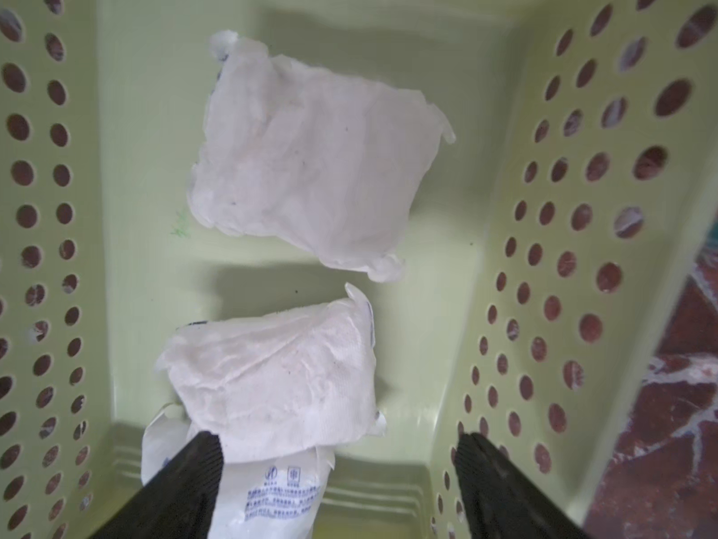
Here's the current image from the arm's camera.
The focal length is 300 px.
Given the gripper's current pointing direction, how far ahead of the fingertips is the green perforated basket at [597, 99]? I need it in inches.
Roughly 2.1 inches.
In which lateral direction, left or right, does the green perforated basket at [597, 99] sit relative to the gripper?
Right.
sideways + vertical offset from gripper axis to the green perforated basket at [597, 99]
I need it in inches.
Right 3.4 inches; up 3.6 inches.
